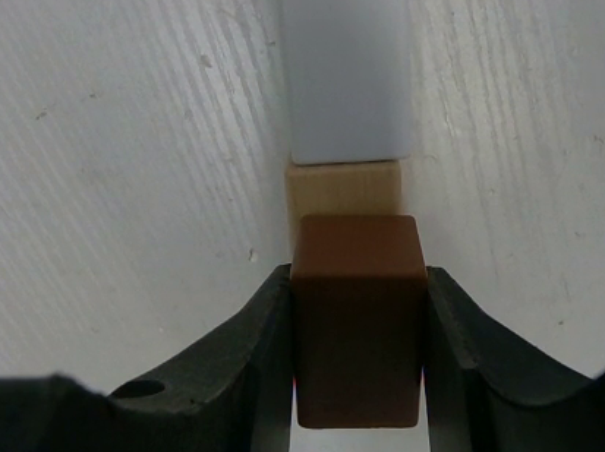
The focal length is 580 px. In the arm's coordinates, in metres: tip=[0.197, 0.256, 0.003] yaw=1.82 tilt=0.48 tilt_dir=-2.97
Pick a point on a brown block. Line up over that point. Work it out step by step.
Brown block: pixel (358, 340)
Going straight down, the gripper lands at: (363, 264)
Gap right in the image ≈ -0.001 m
Gap up in the image ≈ -0.006 m
Image right, in the arm's axes = (cos(yaw), sin(yaw)) = (cos(1.82), sin(1.82)) = (-0.247, 0.969)
Image up, in the arm's axes = (-sin(yaw), cos(yaw)) = (-0.969, -0.247)
Move = gap right × image right + gap up × image up = -0.001 × (-0.247, 0.969) + (-0.006) × (-0.969, -0.247) = (0.006, 0.001) m
New position = tip + move = (0.197, 0.256) + (0.006, 0.001) = (0.203, 0.257) m
Length of the move = √(0.006² + 0.001²) = 0.006 m
Lined up to begin with (within 0.02 m)? 0.006 < 0.02, so yes
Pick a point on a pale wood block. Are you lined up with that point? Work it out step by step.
Pale wood block: pixel (344, 186)
Going straight down, the gripper lands at: (363, 264)
Gap right in the image ≈ -0.004 m
Gap up in the image ≈ 0.017 m
Image right, in the arm's axes = (cos(yaw), sin(yaw)) = (cos(1.82), sin(1.82)) = (-0.247, 0.969)
Image up, in the arm's axes = (-sin(yaw), cos(yaw)) = (-0.969, -0.247)
Move = gap right × image right + gap up × image up = -0.004 × (-0.247, 0.969) + 0.017 × (-0.969, -0.247) = (-0.015, -0.008) m
New position = tip + move = (0.197, 0.256) + (-0.015, -0.008) = (0.182, 0.248) m
Length of the move = √((-0.015)² + (-0.008)²) = 0.017 m
Lined up (within 0.02 m)? 0.017 < 0.02, so yes
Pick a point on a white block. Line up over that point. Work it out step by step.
White block: pixel (343, 34)
Going straight down, the gripper lands at: (363, 264)
Gap right in the image ≈ -0.004 m
Gap up in the image ≈ 0.056 m
Image right, in the arm's axes = (cos(yaw), sin(yaw)) = (cos(1.82), sin(1.82)) = (-0.247, 0.969)
Image up, in the arm's axes = (-sin(yaw), cos(yaw)) = (-0.969, -0.247)
Move = gap right × image right + gap up × image up = -0.004 × (-0.247, 0.969) + 0.056 × (-0.969, -0.247) = (-0.053, -0.018) m
New position = tip + move = (0.197, 0.256) + (-0.053, -0.018) = (0.144, 0.238) m
Length of the move = √((-0.053)² + (-0.018)²) = 0.056 m
Lined up to begin with (within 0.02 m)? 0.056 ≥ 0.02, so no
